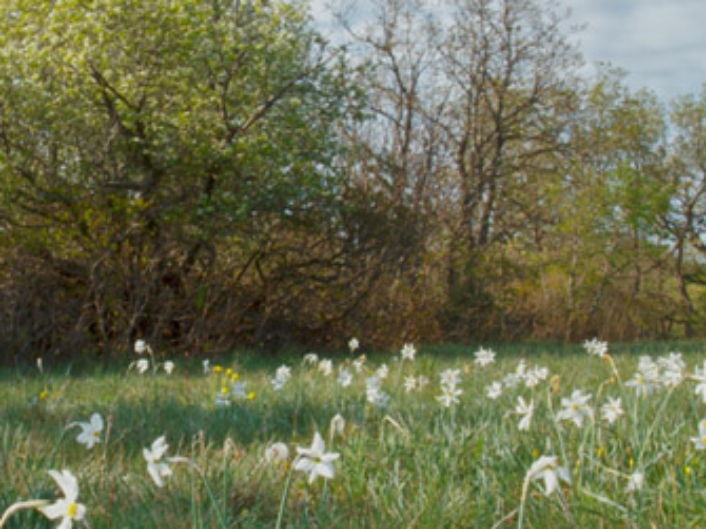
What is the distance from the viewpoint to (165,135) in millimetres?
12916

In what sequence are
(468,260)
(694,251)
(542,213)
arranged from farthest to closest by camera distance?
(694,251) > (542,213) > (468,260)

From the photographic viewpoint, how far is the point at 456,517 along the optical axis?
10.2ft

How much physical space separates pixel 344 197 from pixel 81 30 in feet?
13.9

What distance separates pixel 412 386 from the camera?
650 cm

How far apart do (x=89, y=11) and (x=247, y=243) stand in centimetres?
358

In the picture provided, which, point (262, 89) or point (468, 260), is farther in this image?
point (468, 260)

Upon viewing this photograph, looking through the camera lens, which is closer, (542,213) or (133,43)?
(133,43)

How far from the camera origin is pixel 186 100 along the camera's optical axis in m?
13.3

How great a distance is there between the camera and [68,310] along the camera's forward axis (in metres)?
11.4

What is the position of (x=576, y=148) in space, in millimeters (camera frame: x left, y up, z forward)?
(-6103, 3304, 31567)

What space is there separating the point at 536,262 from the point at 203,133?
56.0 feet

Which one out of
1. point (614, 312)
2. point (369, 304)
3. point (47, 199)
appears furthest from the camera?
point (614, 312)

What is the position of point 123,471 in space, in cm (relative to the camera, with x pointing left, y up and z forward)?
(87, -78, 391)

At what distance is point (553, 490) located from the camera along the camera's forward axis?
2359 millimetres

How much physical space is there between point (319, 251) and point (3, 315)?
4911mm

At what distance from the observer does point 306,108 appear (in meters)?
14.5

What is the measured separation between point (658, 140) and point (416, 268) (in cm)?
2211

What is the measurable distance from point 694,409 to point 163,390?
11.7ft

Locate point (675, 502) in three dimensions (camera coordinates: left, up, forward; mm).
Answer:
(-891, -675, 3258)

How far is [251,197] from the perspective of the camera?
1338 centimetres

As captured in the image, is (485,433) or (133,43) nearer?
(485,433)

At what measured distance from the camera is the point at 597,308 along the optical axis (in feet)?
79.8
